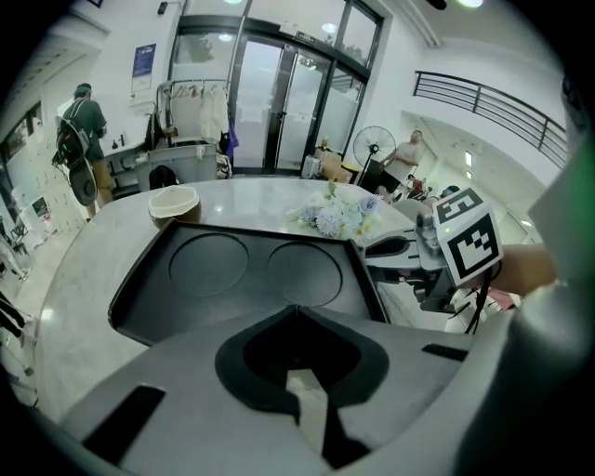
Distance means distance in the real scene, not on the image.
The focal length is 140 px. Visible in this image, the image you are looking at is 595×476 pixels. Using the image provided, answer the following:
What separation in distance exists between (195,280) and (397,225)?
24.00 inches

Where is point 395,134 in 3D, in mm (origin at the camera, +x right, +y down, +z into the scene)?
(2561, -2639, 2650)

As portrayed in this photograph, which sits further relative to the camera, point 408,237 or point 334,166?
point 334,166

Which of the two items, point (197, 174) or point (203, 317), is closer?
point (203, 317)

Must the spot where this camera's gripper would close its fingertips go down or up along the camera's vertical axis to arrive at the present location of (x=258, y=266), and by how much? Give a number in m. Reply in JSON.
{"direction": "up", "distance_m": 0.024}

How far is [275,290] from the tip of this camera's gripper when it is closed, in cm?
3.0

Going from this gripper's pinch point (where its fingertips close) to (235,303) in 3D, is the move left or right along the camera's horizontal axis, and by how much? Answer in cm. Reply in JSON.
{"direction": "left", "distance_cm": 6.0}

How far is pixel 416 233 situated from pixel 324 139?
2.847 meters

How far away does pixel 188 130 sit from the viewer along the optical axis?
1.513m

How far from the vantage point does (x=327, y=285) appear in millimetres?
140

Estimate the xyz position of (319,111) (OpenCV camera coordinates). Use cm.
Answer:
(46.2, -241.5, 212.6)

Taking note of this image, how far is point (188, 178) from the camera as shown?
4.918 ft

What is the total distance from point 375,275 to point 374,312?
65mm

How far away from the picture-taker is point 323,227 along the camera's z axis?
306 mm

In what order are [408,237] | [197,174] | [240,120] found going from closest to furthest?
[408,237], [197,174], [240,120]

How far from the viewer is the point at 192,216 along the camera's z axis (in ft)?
0.714

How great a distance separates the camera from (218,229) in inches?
6.34

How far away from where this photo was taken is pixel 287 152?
252.6 centimetres

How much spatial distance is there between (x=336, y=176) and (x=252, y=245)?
2.525 meters

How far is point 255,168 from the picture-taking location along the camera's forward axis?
98.15 inches

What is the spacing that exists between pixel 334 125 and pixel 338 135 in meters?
0.251

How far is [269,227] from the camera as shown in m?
0.298

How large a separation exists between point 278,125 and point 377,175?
222.7 centimetres

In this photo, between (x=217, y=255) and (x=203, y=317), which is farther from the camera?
(x=217, y=255)

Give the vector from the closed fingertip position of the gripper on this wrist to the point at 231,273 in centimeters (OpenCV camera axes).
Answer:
(-7.0, -1.8, 1.7)

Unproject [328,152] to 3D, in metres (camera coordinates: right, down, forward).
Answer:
(0.655, -1.674, 2.463)

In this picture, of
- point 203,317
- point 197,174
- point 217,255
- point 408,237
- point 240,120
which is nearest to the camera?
point 203,317
